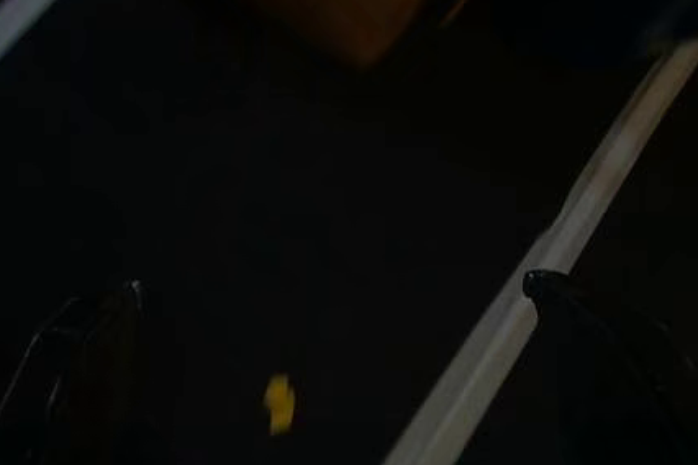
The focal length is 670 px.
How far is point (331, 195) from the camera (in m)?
0.592
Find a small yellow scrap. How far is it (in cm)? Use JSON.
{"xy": [277, 400], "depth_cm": 54.5}
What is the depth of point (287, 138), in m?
0.599
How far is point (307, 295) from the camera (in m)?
0.568
